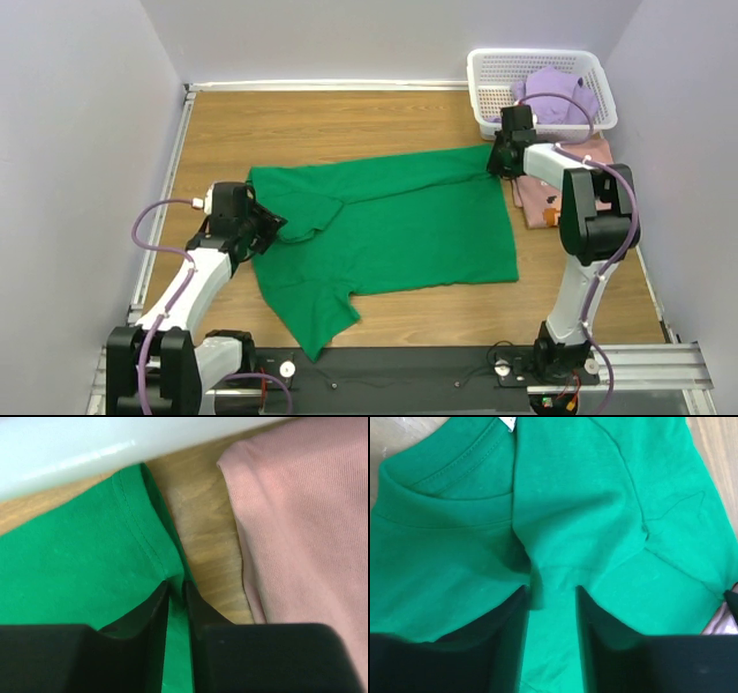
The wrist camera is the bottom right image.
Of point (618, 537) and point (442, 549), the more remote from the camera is point (618, 537).
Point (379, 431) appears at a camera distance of 127 millimetres.
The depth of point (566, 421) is 177 millimetres.
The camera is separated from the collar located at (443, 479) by 147 millimetres.
